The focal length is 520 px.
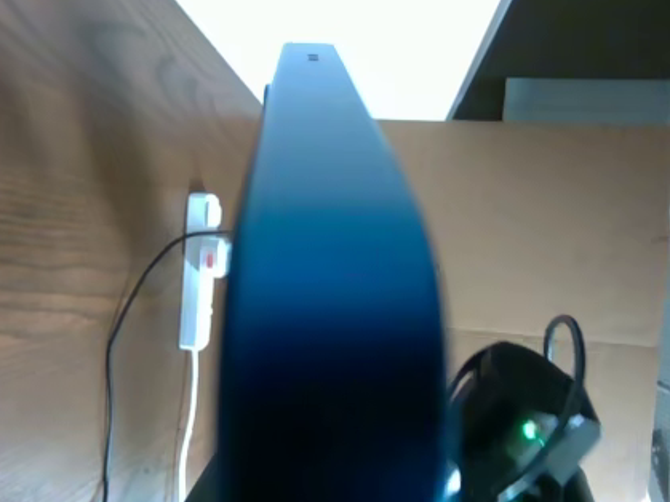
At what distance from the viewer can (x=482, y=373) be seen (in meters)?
0.294

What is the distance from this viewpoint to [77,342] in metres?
0.431

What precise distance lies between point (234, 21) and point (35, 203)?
37.5cm

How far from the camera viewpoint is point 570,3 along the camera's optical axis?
1015mm

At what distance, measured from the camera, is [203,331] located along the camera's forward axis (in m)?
0.680

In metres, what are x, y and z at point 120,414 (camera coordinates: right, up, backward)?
(-0.221, -0.169, -0.516)

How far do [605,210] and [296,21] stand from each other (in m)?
0.678

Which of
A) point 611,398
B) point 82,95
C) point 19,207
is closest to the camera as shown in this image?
point 19,207

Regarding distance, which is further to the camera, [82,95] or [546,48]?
[546,48]

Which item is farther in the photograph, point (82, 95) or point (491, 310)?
point (491, 310)

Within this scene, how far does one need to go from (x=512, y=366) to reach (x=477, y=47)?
0.515 metres

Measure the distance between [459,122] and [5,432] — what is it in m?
0.918

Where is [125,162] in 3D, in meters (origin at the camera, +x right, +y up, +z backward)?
(-0.204, 0.086, -0.492)

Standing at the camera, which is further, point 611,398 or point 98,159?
point 611,398

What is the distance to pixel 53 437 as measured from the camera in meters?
0.403

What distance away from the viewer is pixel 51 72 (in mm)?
370

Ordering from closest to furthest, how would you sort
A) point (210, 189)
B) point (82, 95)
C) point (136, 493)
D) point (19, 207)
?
1. point (19, 207)
2. point (82, 95)
3. point (136, 493)
4. point (210, 189)

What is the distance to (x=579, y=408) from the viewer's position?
0.971 feet

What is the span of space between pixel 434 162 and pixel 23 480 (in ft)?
2.835

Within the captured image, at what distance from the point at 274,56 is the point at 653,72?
0.726 m

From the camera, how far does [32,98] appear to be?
1.155 ft

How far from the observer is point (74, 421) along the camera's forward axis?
17.06 inches

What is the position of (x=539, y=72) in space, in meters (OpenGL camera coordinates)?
(0.396, 0.347, -1.044)
